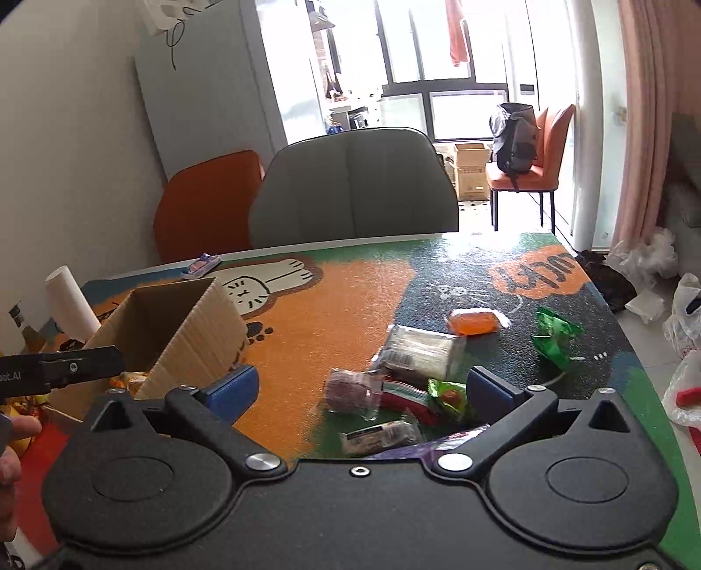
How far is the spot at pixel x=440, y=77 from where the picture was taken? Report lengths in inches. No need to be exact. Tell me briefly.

Depth: 101 inches.

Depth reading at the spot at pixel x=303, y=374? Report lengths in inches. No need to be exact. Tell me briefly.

It's roughly 13 inches from the lens.

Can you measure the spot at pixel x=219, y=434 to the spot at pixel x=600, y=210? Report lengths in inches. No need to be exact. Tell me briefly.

Roughly 81 inches in a straight line.

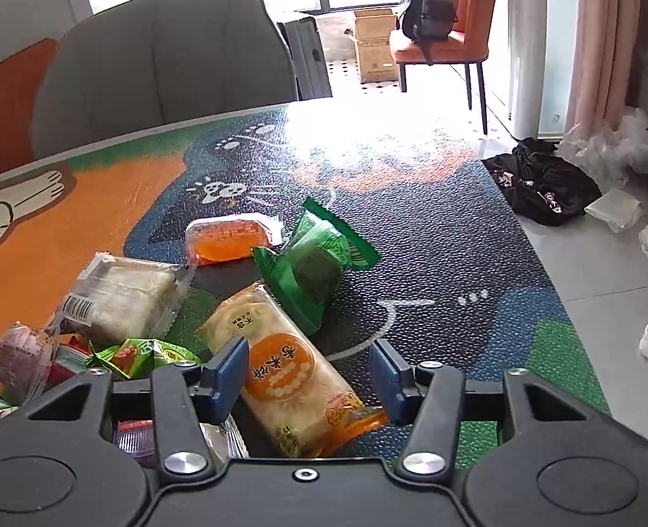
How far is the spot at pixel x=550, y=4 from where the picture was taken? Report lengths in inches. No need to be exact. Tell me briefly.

Depth: 48 inches.

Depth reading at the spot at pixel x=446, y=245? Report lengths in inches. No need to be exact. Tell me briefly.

It's roughly 9 inches from the lens.

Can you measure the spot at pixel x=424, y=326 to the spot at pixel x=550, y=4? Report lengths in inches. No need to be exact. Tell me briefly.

Roughly 67 inches in a straight line.

